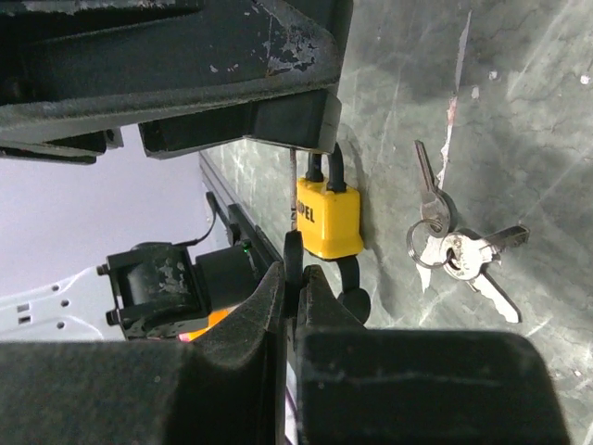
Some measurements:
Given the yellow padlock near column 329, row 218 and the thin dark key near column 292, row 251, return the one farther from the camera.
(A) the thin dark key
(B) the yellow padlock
B

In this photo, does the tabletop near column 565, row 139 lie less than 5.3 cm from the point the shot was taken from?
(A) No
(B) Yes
A

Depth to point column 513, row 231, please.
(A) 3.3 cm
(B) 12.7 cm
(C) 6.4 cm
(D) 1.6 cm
B

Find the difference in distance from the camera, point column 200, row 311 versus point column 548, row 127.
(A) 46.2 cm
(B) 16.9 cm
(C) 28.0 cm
C

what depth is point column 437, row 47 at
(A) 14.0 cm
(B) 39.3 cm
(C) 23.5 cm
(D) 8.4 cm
A

